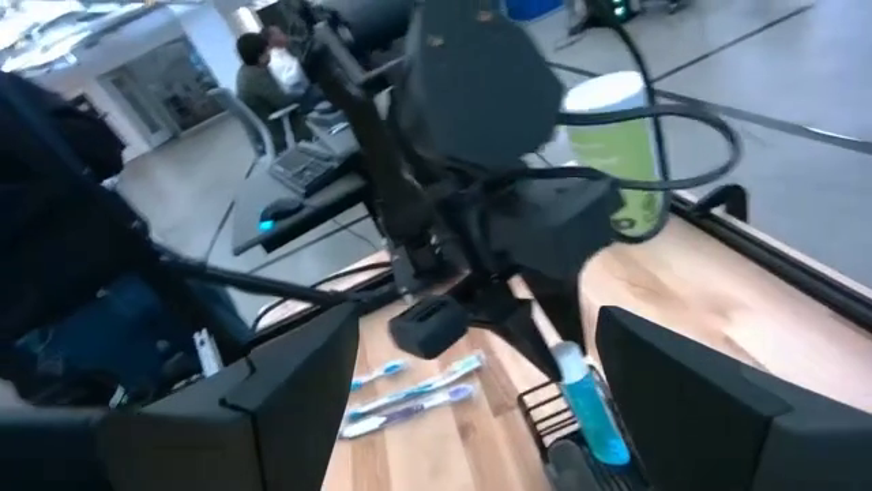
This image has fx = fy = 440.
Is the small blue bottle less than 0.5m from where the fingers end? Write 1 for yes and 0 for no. 1
